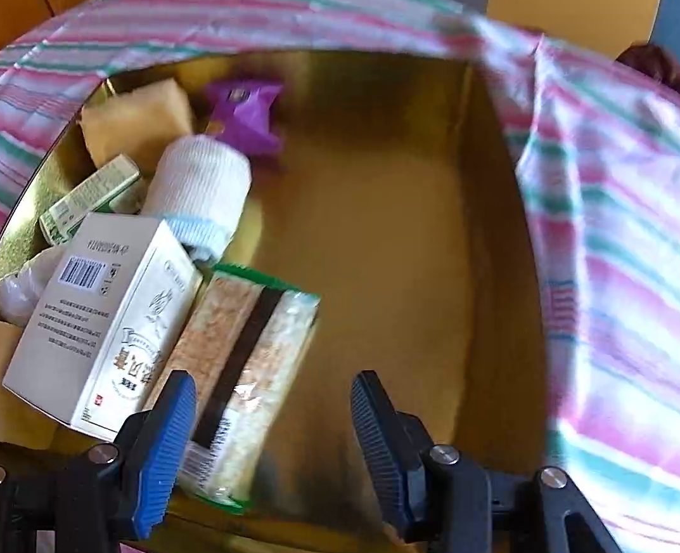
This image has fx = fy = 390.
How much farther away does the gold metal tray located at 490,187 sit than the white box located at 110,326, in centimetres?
~7.5 centimetres
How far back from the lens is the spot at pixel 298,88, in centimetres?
~25.2 centimetres
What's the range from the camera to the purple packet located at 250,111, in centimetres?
~23.0 centimetres
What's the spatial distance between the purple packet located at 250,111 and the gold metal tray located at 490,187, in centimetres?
~15.5 centimetres
